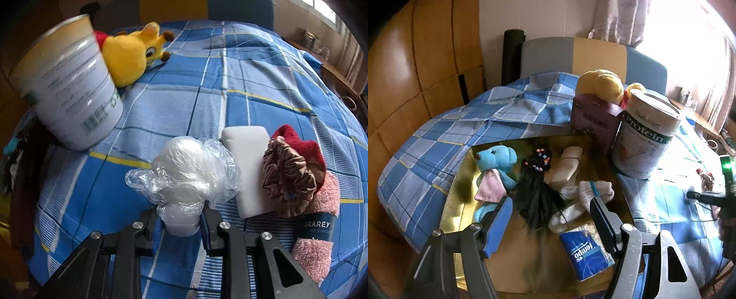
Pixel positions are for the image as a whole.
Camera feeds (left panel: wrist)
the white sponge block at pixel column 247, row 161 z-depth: 126 millimeters
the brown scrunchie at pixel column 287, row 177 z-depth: 92 millimeters
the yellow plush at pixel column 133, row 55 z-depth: 169 millimeters
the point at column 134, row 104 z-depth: 202 millimeters
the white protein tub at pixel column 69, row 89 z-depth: 98 millimeters
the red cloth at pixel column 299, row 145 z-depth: 99 millimeters
